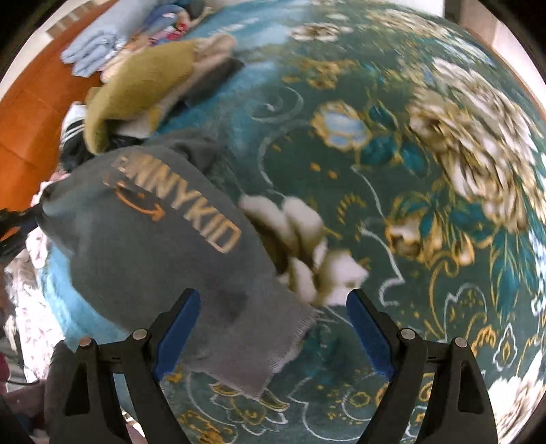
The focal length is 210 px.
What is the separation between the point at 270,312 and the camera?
153 millimetres

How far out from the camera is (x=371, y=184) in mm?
186

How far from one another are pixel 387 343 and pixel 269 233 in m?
0.148

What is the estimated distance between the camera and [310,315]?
159 millimetres

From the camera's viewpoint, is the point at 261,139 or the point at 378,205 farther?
the point at 261,139

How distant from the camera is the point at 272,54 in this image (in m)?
0.314

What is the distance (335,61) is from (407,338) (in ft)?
1.316

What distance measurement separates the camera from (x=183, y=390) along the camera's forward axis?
0.559 feet

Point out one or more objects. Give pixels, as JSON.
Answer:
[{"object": "folded light blue garment", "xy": [92, 51]}, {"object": "orange wooden floor", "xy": [31, 106]}]

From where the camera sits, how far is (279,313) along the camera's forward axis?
0.154m

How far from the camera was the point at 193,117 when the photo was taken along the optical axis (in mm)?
300

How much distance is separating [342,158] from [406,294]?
14.9 centimetres

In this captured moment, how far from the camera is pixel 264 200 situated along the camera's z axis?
21.2 cm

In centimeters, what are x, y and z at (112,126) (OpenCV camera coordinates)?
(-26.9, -18.3, 23.9)

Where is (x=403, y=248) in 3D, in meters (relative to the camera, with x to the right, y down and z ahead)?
(0.118, 0.012, 0.161)

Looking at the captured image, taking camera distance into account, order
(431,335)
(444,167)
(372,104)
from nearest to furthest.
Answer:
(431,335) < (444,167) < (372,104)

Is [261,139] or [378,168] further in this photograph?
[261,139]

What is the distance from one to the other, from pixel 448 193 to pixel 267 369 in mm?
244
